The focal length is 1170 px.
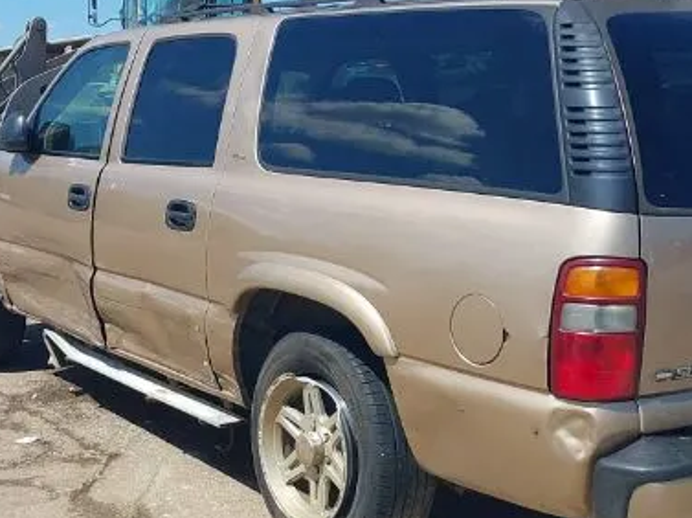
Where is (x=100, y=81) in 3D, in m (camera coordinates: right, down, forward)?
(-1.19, -0.86, 5.62)

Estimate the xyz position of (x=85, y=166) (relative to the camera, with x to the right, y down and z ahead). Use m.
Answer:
(-1.22, -0.44, 5.45)

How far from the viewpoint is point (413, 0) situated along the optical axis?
13.5 ft

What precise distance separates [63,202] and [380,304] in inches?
92.0

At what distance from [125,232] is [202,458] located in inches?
45.7

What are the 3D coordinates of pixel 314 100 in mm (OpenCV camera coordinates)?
(-116, -586, 4315)

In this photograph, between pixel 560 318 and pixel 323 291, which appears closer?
pixel 560 318

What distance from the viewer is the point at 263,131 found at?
4463mm

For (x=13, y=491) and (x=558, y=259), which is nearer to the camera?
(x=558, y=259)

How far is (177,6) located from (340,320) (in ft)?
46.6

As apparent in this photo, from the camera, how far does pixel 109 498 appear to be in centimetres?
493

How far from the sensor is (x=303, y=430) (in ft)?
13.9

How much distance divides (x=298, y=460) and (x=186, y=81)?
5.69 ft

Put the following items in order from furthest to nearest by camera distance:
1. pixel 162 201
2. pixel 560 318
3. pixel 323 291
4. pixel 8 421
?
pixel 8 421, pixel 162 201, pixel 323 291, pixel 560 318

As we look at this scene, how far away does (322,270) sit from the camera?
4.00 metres

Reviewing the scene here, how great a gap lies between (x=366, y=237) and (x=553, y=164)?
720mm

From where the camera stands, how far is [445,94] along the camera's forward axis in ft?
12.5

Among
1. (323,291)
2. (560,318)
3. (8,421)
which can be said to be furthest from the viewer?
(8,421)

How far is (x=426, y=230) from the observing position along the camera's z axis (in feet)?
11.9

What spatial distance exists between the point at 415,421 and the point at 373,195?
2.44 ft

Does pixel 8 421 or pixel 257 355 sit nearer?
pixel 257 355

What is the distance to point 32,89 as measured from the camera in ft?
28.2

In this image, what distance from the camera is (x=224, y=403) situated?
488cm
